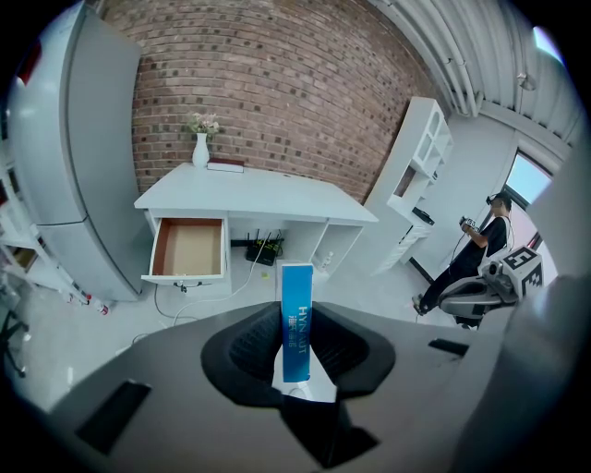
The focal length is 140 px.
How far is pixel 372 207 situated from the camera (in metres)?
1.53

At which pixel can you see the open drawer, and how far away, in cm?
[188, 248], 58.7 cm

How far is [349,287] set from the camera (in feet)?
4.42

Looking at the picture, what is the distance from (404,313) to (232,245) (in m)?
2.00

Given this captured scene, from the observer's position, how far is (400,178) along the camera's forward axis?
3.934 ft

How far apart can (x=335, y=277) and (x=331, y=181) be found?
1.00m

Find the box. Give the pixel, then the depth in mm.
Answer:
(296, 322), 88 mm

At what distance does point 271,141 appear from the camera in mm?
929

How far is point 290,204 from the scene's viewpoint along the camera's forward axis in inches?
26.43

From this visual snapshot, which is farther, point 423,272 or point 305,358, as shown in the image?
point 423,272

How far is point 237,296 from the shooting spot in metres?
0.98

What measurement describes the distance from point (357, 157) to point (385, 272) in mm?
1511

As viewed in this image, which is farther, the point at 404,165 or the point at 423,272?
the point at 423,272

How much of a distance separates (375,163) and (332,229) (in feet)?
3.27

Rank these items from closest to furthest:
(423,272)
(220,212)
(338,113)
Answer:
(220,212)
(338,113)
(423,272)

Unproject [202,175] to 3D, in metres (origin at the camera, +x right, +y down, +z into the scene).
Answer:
(-0.513, -0.324, 0.667)

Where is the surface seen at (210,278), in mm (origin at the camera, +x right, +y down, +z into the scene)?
(-309, 162, 454)

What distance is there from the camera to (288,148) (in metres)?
1.00

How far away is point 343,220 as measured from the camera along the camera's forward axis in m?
0.79
